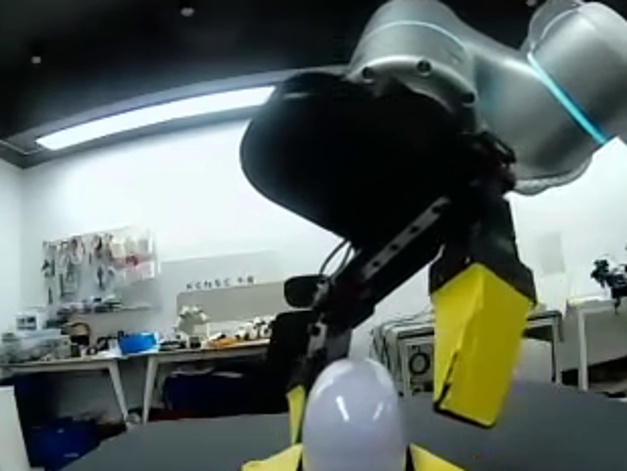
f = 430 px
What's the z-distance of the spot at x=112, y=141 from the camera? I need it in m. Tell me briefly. It's about 3.42 metres away.
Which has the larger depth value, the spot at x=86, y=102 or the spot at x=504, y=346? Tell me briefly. Probably the spot at x=86, y=102.
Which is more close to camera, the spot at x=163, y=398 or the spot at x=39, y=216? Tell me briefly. That's the spot at x=163, y=398.
